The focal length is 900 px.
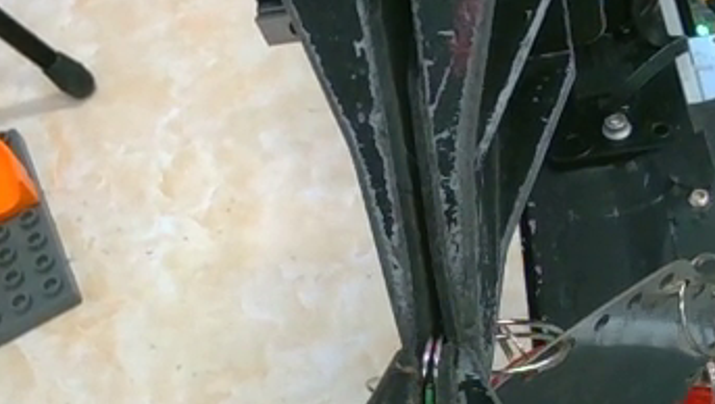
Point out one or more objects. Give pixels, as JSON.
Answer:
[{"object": "keyring", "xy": [428, 359]}]

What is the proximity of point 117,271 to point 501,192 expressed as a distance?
0.310 m

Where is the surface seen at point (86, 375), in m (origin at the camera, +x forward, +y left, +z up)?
(0.415, 0.121, -0.079)

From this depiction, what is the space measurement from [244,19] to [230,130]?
0.085m

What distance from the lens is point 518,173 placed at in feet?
0.575

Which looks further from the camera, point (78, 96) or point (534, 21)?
point (78, 96)

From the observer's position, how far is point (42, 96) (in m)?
0.536

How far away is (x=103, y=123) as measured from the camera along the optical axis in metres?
0.512

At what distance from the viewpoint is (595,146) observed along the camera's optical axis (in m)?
0.411

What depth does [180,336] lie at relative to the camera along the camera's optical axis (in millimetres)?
415

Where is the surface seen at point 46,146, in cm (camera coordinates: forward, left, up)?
(51.1, 16.9, 2.9)

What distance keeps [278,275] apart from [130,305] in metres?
0.072

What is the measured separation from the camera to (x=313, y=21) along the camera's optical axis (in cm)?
14.7

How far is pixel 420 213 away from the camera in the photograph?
0.149 metres

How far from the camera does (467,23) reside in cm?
14.1

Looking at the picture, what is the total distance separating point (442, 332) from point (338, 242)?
27.5 cm

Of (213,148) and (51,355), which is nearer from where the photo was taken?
(51,355)
